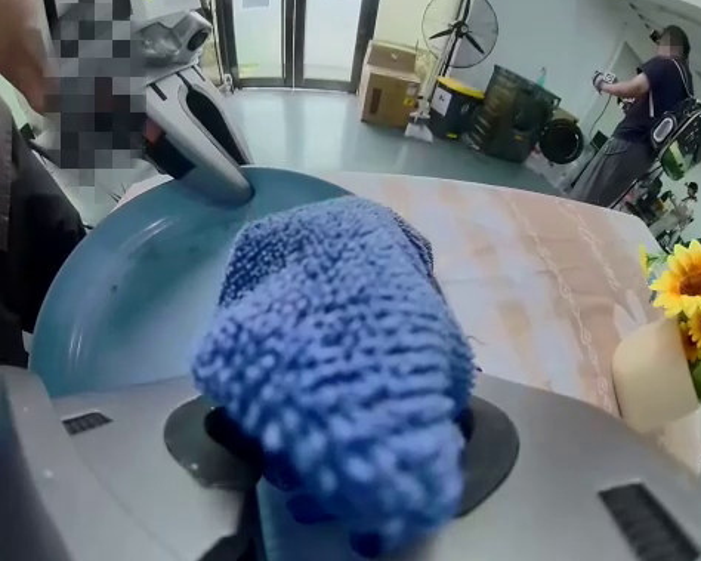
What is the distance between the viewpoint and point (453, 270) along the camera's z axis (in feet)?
0.571

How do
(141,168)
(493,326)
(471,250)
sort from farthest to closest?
(141,168) > (471,250) > (493,326)

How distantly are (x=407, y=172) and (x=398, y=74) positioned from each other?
3.362 ft

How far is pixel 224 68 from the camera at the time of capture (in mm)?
1658

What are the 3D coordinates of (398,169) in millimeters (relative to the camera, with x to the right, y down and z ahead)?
(362, -810, 1501)

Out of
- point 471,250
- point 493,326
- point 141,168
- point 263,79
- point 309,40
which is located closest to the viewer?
point 493,326

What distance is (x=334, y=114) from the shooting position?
5.968 feet

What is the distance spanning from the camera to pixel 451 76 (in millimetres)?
1634

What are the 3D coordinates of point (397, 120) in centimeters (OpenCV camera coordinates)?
(45.7, -150.0, 177.4)

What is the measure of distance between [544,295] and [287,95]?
2.892 metres

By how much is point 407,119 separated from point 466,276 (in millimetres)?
2229

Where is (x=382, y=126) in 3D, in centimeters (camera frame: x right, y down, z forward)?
(31.5, -145.2, 181.3)

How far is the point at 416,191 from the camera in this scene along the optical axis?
0.218 m

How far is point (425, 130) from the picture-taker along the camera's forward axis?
179.3cm

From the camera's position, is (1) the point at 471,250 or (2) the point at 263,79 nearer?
(1) the point at 471,250

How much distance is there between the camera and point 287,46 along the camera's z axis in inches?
63.07

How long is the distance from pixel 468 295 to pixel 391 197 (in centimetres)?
11.5

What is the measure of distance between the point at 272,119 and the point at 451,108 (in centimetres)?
166.9

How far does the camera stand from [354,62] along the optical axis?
1.813m

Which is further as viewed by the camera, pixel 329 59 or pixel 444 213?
pixel 329 59

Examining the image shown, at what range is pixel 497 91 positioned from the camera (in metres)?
1.466

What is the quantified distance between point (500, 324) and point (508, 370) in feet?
0.114
